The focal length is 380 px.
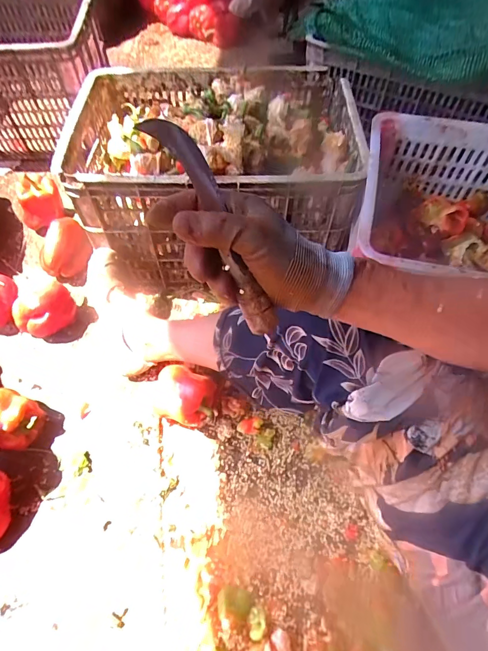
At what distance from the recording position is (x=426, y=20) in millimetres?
785

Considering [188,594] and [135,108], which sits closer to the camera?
[188,594]

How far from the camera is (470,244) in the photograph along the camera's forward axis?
0.677 meters

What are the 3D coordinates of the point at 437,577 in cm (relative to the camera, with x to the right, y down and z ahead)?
(18.9, 24.7, 37.1)

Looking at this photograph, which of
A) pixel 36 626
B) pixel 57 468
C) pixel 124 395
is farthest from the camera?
pixel 124 395

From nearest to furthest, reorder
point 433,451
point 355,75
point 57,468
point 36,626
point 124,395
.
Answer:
point 433,451 < point 36,626 < point 57,468 < point 124,395 < point 355,75

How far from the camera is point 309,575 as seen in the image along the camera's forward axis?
0.571 m

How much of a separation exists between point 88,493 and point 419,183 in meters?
0.844

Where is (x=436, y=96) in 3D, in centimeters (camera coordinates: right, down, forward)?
(43.8, -52.2, 86.5)

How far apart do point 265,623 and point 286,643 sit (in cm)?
3.6

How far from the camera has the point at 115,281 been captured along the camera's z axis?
0.704 metres

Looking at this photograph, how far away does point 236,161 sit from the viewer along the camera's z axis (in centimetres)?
60.1

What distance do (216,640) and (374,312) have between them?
1.648 feet

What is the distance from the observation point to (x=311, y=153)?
2.229ft

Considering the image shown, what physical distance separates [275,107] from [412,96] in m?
0.437

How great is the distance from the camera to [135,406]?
2.267 ft

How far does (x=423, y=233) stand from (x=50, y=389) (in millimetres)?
754

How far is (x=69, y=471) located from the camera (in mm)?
626

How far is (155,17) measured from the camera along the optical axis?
1580 millimetres

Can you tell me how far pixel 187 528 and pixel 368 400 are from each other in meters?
0.397

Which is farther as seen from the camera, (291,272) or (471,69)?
(471,69)

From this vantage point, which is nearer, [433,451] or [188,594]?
[433,451]

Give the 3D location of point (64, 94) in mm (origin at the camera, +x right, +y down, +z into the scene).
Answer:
(-444, -573, 941)
